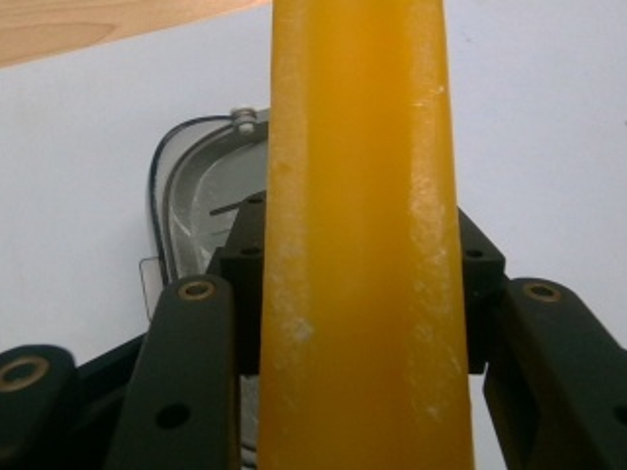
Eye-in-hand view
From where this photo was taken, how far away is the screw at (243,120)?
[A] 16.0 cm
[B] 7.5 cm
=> [A] 16.0 cm
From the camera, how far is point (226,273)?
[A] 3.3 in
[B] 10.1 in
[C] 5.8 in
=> [A] 3.3 in
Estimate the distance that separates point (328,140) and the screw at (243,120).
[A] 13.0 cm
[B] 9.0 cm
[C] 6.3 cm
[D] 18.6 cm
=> [B] 9.0 cm
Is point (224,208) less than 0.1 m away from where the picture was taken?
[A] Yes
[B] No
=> [B] No
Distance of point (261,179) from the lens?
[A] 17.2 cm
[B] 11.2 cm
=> [A] 17.2 cm
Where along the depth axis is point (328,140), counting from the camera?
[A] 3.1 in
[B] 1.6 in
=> [A] 3.1 in
